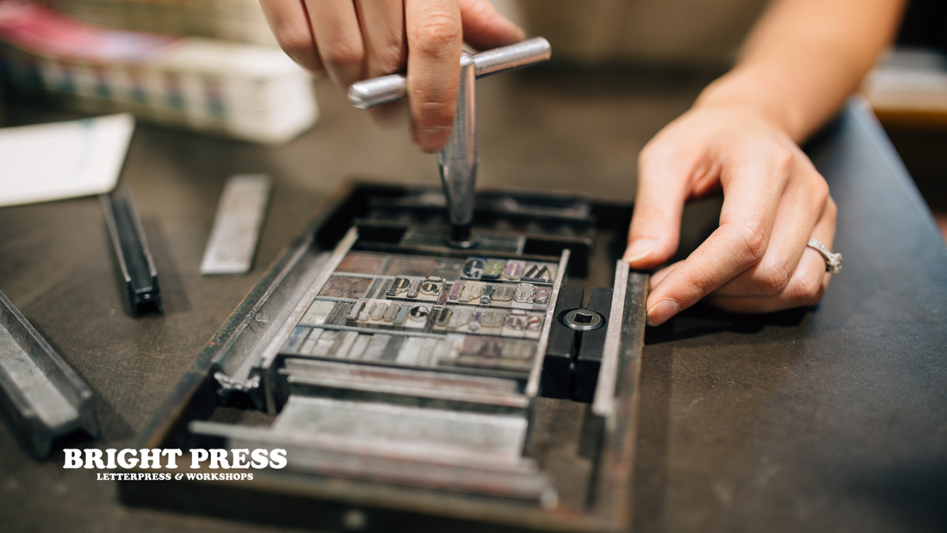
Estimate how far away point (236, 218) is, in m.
0.561
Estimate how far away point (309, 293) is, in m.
0.469
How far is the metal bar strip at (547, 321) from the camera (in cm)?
44.5
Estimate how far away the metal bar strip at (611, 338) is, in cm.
44.3
